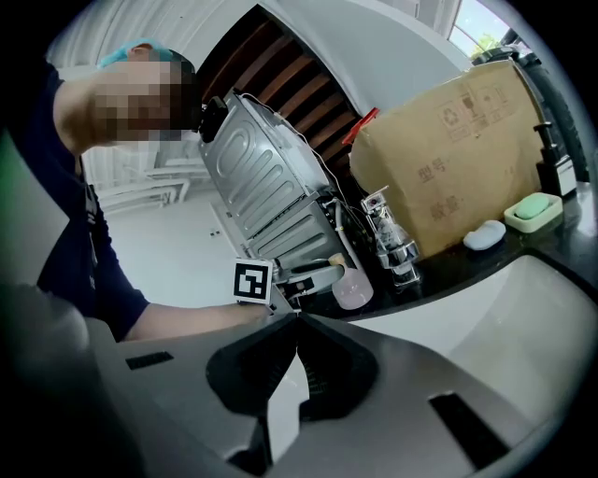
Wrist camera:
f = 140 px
I want the one farther from the camera, pixel (180, 235) or pixel (257, 233). Tell me briefly.
pixel (180, 235)
I want the one farther from the camera, pixel (271, 111) or pixel (221, 141). Tell me briefly.
pixel (271, 111)
I want the one farther from the camera, pixel (198, 178) or pixel (236, 289). Tell me briefly.
pixel (198, 178)
Can you tell how far pixel (427, 209) is from the camera (m)? Tell me briefly.
Roughly 0.201 m.
Any idea how far pixel (198, 178) is from pixel (221, 141) (m)? Tell me briefly.
That's roughly 1.771 m.
how far apart pixel (180, 235) and pixel (427, 209)
Give it in m. Tell me briefly.
Somewhere around 2.366 m.
